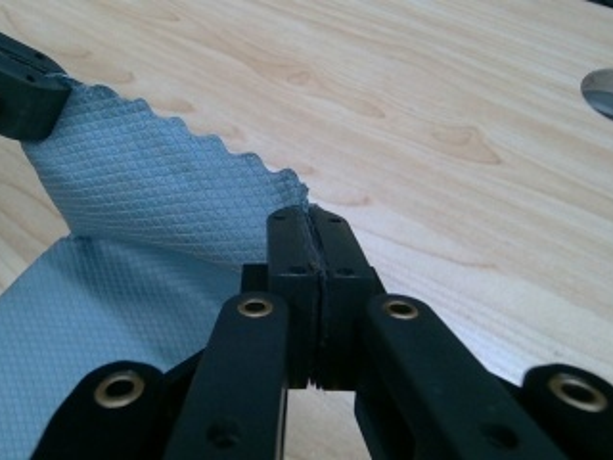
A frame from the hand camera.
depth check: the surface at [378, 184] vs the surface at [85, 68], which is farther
The surface at [85, 68]
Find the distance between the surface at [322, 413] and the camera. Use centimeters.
16.4 centimetres
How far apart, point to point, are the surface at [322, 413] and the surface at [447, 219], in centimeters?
11.0 centimetres
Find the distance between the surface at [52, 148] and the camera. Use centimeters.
12.2 centimetres
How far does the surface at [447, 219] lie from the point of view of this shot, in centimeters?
21.2 centimetres
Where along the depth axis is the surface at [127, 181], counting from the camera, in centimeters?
11.5 centimetres
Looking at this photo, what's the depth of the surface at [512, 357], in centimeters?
17.9 centimetres
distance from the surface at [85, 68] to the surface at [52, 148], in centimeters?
17.2 centimetres
